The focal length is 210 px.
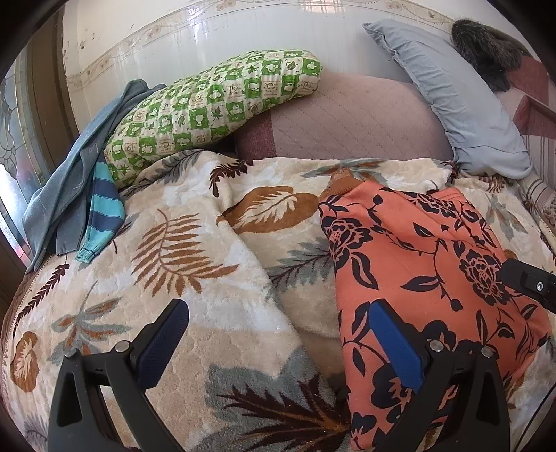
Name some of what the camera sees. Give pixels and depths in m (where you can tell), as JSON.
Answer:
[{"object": "striped sleeve", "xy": [106, 206], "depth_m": 0.325}, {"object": "pale blue pillow", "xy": [451, 93]}, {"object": "leaf-patterned blanket", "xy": [195, 264], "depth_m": 0.243}, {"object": "tiled wall", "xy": [208, 31]}, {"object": "green checked pillow", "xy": [208, 104], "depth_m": 0.336}, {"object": "mauve quilted cushion", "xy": [347, 118], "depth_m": 0.403}]

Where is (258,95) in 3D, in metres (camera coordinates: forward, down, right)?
(0.342, -0.279, -0.036)

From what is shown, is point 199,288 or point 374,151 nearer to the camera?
point 199,288

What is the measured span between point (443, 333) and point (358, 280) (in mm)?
77

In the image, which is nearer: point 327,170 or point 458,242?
point 458,242

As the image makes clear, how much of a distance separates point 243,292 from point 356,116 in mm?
438

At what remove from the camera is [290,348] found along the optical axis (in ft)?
0.49

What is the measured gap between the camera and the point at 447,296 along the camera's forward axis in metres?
0.11

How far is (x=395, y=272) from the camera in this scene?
0.457 ft

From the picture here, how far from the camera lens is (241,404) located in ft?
0.42

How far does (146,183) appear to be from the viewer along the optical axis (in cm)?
40.0

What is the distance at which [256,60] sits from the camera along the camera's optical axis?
0.32 meters

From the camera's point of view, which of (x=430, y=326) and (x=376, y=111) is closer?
(x=430, y=326)

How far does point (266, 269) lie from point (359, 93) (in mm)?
457

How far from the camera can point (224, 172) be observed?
0.36m

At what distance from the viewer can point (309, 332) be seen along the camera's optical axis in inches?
6.77

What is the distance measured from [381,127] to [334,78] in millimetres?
171

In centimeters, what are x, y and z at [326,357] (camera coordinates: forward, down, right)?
(15.5, 9.8, 4.1)
